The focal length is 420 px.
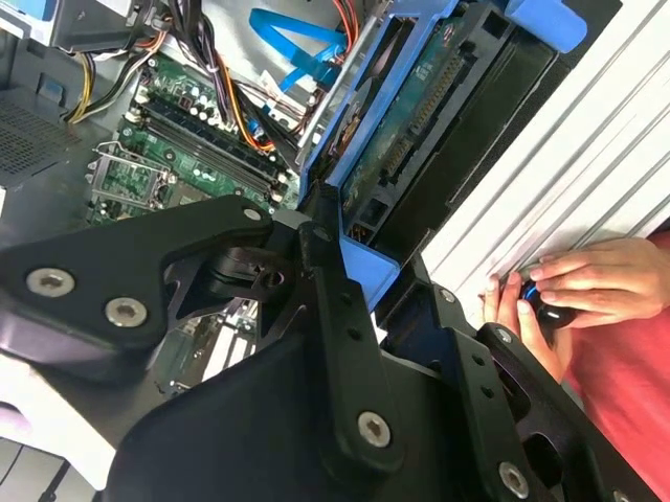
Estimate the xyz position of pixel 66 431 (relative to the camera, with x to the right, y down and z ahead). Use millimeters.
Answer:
(-42, 29, 65)

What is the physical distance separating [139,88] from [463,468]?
0.414 metres

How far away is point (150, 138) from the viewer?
40.5cm

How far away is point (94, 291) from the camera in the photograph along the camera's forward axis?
0.069 m

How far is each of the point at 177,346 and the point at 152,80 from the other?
275 mm

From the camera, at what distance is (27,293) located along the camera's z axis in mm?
63

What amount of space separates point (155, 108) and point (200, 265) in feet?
1.073

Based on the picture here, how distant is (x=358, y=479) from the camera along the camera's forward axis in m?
0.062

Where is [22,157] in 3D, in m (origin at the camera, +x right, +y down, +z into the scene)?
(-0.239, -0.070, 0.314)

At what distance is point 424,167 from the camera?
12.3 cm

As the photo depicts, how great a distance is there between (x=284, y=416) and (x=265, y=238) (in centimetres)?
5.5

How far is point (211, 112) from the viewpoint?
1.257 ft

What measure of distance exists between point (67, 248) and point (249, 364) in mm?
39

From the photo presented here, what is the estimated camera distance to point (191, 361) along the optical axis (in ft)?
1.481

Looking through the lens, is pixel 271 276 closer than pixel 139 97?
Yes

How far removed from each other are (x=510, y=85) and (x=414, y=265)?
0.060 meters

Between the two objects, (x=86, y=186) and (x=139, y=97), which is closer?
(x=139, y=97)

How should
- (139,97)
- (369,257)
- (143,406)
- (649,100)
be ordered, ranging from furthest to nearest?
(649,100)
(139,97)
(369,257)
(143,406)

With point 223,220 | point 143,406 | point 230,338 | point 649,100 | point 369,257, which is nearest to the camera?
point 143,406

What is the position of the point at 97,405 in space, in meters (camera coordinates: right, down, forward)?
(-0.037, 0.025, 0.065)

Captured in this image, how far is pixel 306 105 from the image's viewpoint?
34.7 cm

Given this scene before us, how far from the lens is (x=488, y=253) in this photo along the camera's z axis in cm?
48.3

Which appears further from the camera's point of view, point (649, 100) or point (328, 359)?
point (649, 100)
